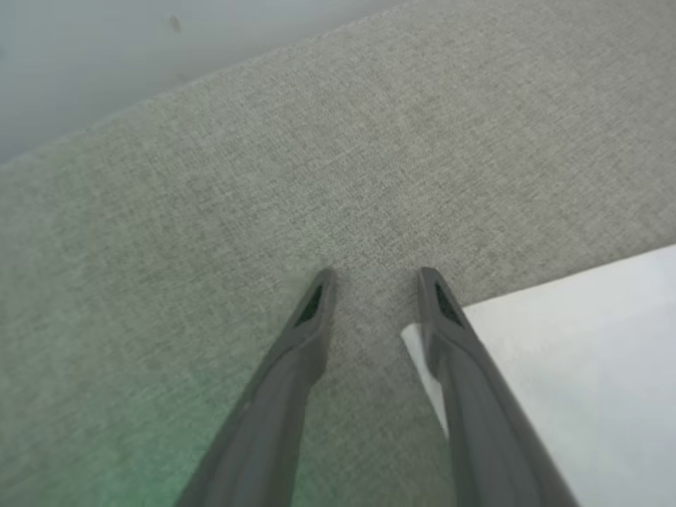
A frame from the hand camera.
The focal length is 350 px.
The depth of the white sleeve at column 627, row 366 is 10 cm.
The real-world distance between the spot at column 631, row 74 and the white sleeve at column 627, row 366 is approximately 13 cm.
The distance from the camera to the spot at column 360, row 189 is 12 cm.
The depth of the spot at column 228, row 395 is 10 cm.
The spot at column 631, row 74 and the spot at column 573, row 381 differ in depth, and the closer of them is the spot at column 573, row 381.
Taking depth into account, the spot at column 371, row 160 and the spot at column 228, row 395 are 9 cm apart.
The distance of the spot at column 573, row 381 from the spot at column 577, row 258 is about 4 cm.
